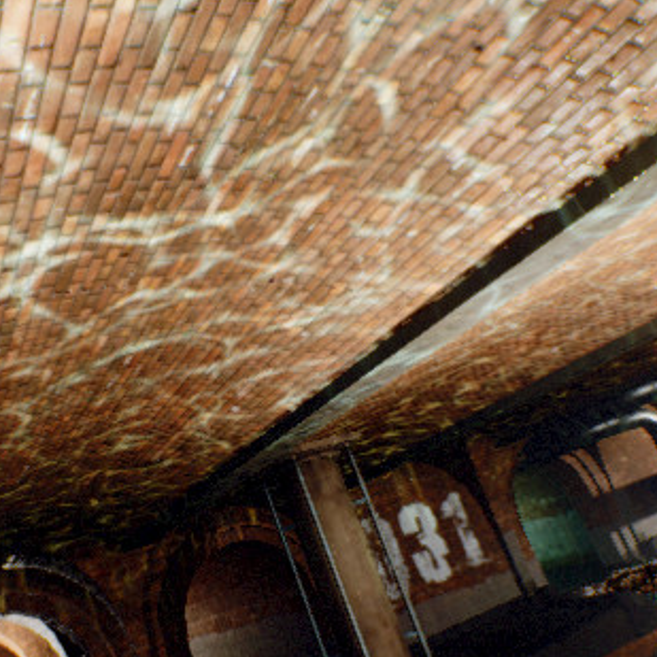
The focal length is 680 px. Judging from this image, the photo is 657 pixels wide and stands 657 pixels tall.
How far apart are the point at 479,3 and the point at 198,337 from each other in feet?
9.27

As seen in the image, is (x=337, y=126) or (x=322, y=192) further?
(x=322, y=192)

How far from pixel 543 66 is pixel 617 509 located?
19785 mm

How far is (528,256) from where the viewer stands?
15.4 feet

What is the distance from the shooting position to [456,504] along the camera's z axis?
1758 cm

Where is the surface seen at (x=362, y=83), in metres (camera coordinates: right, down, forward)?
(0.11, -1.03, 3.21)

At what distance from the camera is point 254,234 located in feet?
13.1

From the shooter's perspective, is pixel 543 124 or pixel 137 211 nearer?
pixel 137 211

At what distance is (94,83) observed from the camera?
8.20ft

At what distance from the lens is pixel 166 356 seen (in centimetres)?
511

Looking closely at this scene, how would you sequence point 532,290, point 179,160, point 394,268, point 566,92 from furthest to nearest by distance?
point 532,290
point 394,268
point 566,92
point 179,160

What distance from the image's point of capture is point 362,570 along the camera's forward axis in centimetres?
1018

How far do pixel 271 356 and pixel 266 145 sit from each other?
2538 mm

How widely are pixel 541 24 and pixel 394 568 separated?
876 centimetres

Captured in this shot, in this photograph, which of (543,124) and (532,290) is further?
(532,290)

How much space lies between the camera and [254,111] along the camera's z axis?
3.07m

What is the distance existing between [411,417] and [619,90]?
311 inches

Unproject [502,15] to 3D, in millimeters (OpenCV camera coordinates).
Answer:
(671, -1241, 3146)

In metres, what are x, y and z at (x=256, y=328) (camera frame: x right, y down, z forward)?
(-0.57, 0.03, 5.12)

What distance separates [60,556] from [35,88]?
10.0m

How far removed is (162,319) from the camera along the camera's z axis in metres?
4.54

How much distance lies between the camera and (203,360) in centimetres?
539

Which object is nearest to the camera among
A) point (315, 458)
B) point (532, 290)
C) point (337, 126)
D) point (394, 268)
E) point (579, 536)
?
point (337, 126)
